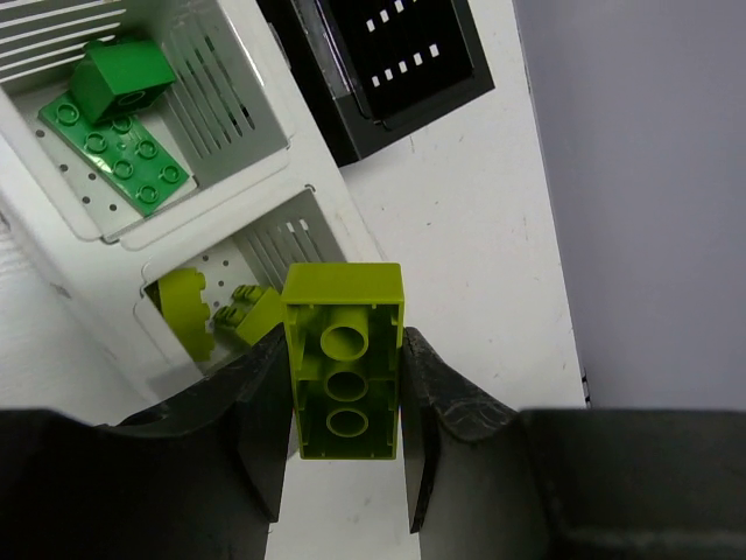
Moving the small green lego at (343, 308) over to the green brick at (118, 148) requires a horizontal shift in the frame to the left.
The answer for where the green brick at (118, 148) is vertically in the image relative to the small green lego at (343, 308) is up.
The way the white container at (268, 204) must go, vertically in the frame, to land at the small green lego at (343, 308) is down.
